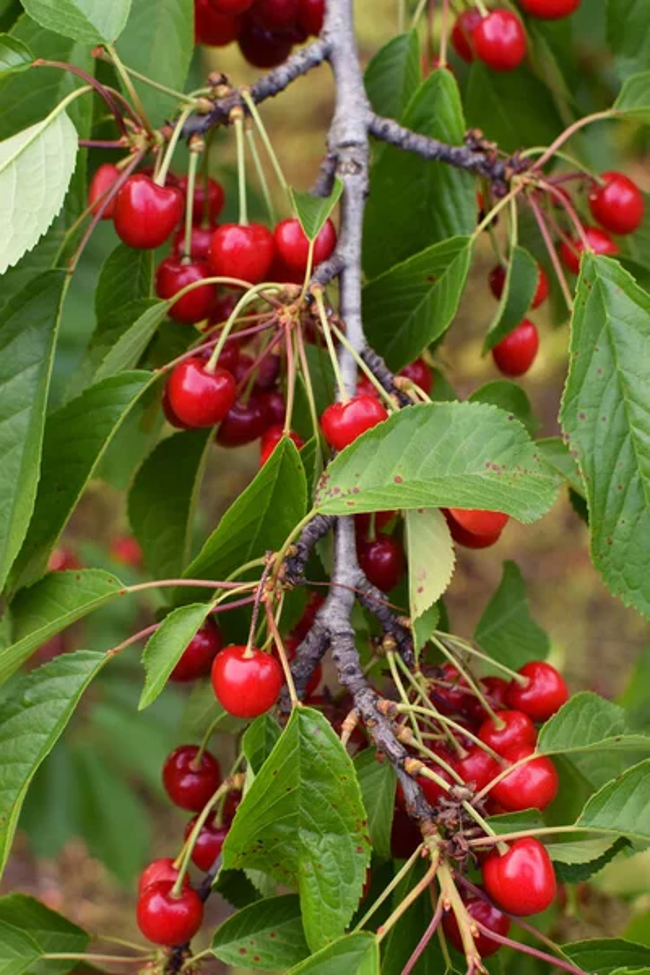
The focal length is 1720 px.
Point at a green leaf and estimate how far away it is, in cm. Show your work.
Pixel: (439, 465)
Edges: (327, 470), (538, 460)
Size in pixels = √((538 − 327)² + (470 − 460)²) = 211 px
True size ≈ 6.0 cm
Distance from the camera = focal length × true size ÷ size in pixels = 1720 × 6.0 ÷ 211 = 48.9 cm
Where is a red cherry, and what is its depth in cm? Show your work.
Pixel: (520, 878)
Edges: (515, 842), (527, 915)
Size in pixels = √((527 − 515)² + (915 − 842)²) = 74 px
True size ≈ 2.0 cm
Distance from the camera = focal length × true size ÷ size in pixels = 1720 × 2.0 ÷ 74 = 46.5 cm
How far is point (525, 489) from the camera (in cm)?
48.7
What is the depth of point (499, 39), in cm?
64.7
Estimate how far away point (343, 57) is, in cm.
62.7
